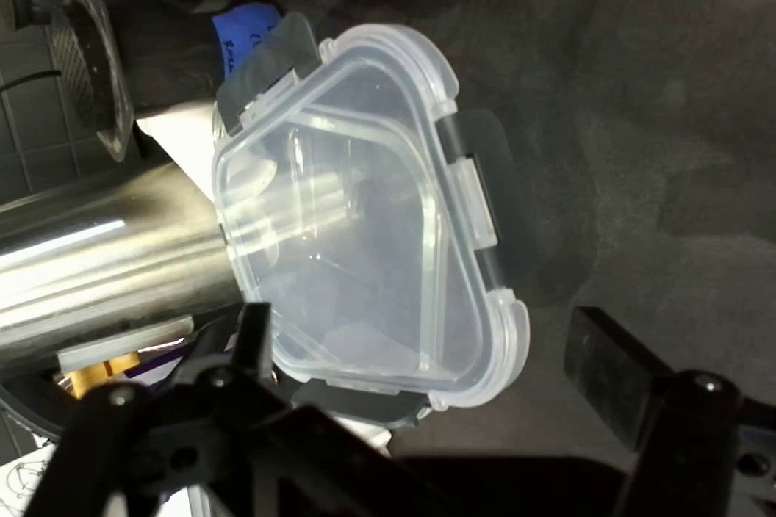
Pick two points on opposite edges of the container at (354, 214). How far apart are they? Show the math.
Actual span: about 14.5 cm
Edge pixels: (313, 69), (410, 391)
Apparent span = sqrt((410 - 313)^2 + (391 - 69)^2) = 336 px
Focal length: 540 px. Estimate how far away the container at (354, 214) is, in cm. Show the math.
Depth = focal length * actual span / apparent span = 540 * 14.5 / 336 = 23.3 cm
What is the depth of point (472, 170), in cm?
18.1
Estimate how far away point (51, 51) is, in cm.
50.8
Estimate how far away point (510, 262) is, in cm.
18.1
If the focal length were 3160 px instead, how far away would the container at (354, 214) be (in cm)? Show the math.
Depth = focal length * actual span / apparent span = 3160 * 14.5 / 336 = 136.4 cm
